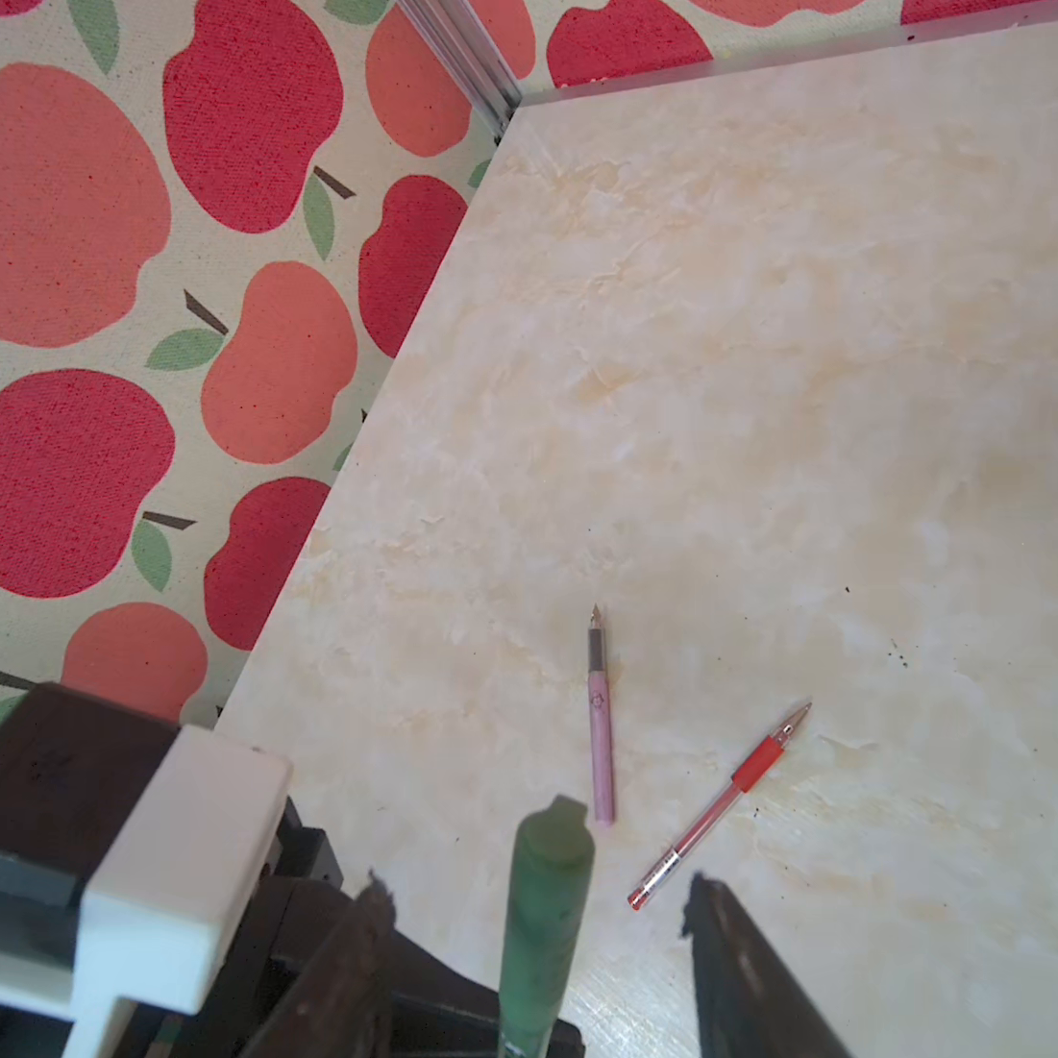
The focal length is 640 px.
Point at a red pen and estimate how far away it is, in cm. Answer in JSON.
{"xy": [725, 803], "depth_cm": 33.7}
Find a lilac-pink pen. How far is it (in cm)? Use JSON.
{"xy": [600, 738], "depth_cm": 38.5}
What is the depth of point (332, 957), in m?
0.075
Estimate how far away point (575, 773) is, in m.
0.395
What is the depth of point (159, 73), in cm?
50.7
